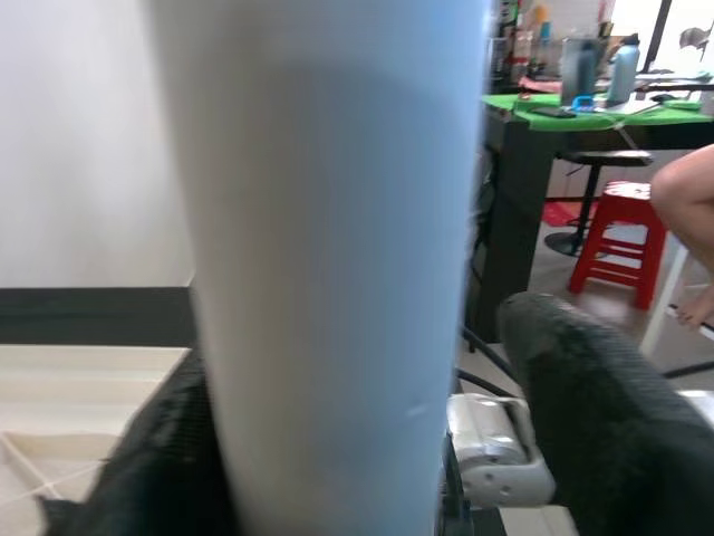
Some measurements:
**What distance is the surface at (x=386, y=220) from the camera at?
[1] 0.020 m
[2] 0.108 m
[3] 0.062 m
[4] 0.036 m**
[3] 0.062 m

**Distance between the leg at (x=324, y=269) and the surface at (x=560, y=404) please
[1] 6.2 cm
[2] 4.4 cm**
[2] 4.4 cm

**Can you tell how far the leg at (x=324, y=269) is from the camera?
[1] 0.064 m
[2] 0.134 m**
[1] 0.064 m

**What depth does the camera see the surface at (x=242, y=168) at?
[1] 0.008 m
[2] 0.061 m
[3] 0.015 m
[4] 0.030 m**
[2] 0.061 m

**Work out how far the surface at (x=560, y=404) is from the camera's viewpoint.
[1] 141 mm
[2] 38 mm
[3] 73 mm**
[3] 73 mm

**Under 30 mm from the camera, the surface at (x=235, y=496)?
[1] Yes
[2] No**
[2] No

